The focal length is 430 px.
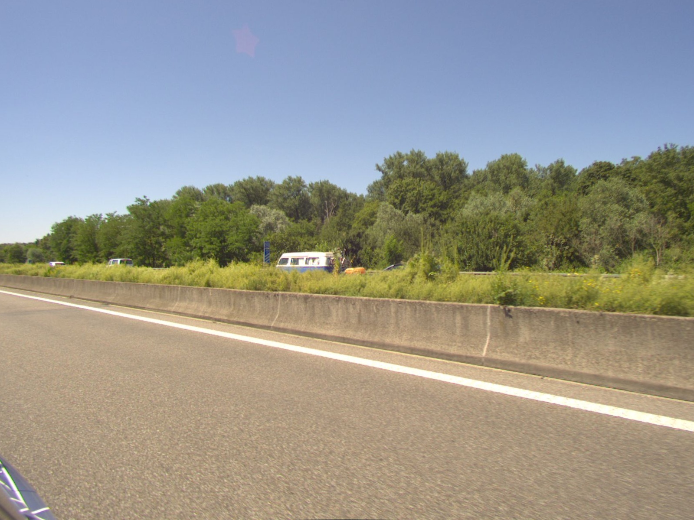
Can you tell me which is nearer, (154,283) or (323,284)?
(323,284)

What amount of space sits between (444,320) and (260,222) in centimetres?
5435

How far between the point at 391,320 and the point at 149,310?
9735 mm

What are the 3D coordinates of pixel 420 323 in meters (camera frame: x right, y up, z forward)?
(1.25, -1.05, 7.39)

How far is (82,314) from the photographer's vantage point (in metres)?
13.0

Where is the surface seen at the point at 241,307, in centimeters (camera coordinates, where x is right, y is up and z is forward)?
(-267, -115, 1094)

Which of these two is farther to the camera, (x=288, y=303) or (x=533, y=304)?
(x=288, y=303)

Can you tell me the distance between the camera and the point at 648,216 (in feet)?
128

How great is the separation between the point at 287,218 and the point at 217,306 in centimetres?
6109

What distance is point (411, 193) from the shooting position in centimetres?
7903

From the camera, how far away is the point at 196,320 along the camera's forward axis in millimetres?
12033

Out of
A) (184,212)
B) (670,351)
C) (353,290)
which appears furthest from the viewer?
(184,212)

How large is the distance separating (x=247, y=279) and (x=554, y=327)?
25.0 ft

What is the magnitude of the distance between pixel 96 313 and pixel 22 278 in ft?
60.8

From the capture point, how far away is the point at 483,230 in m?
31.3

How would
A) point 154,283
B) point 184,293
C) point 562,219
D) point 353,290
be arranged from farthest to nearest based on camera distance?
point 562,219, point 154,283, point 184,293, point 353,290

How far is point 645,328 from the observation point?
17.3 ft

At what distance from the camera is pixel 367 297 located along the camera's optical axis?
861 centimetres

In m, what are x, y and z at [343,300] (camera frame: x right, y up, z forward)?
(-0.06, -0.79, 8.61)

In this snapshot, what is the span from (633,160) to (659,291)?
70304mm

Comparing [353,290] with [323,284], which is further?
[323,284]

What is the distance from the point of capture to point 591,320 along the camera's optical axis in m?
5.63

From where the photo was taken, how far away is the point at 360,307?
8.34 m
